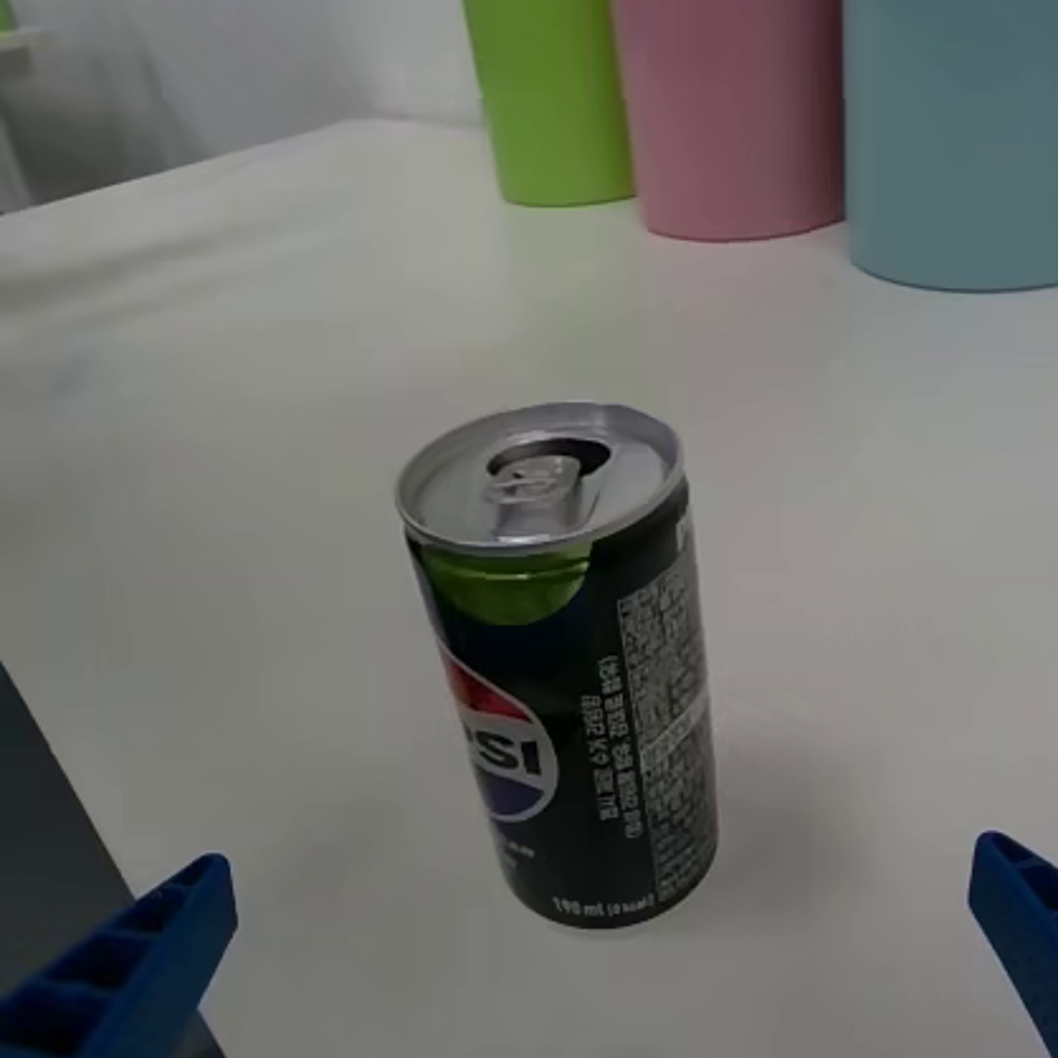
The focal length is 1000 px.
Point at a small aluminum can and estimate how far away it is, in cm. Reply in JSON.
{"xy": [563, 669], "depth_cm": 17.2}
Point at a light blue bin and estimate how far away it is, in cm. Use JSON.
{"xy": [1028, 13], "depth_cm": 41.5}
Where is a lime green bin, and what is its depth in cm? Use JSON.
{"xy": [542, 13], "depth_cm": 64.6}
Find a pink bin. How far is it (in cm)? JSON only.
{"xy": [732, 1], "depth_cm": 52.6}
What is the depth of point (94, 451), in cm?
46.6
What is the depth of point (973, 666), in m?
0.272
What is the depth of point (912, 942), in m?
0.205
